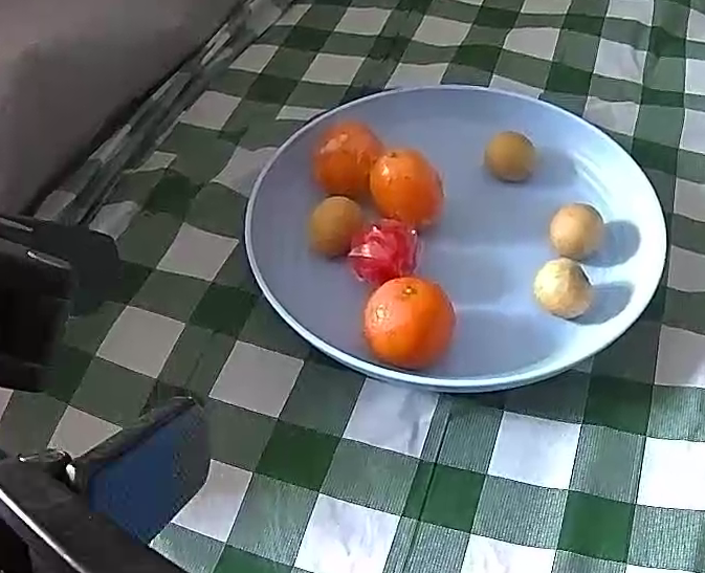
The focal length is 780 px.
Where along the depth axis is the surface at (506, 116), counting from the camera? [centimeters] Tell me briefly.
I'd estimate 42.0 centimeters.
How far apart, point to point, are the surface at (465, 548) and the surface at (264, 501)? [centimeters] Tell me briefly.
I'd say 8.0 centimeters.
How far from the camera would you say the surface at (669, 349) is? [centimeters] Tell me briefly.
It's about 33.1 centimeters away.
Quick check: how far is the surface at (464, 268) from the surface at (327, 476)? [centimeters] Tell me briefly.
Just about 12.2 centimeters.
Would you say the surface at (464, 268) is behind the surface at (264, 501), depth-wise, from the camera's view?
Yes
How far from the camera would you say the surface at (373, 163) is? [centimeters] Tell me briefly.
Depth: 38.4 centimeters.
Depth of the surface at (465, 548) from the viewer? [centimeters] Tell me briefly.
Roughly 28.5 centimeters from the viewpoint.
